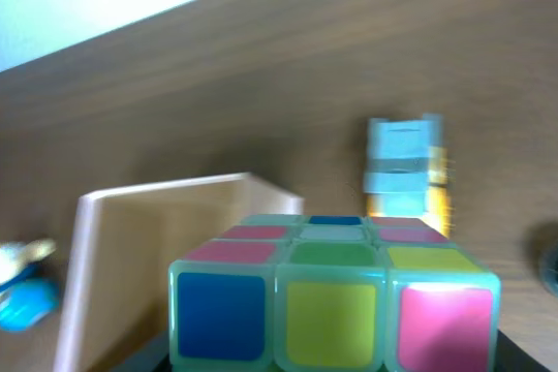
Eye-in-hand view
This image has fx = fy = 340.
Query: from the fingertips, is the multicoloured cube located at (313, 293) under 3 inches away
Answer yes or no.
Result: yes
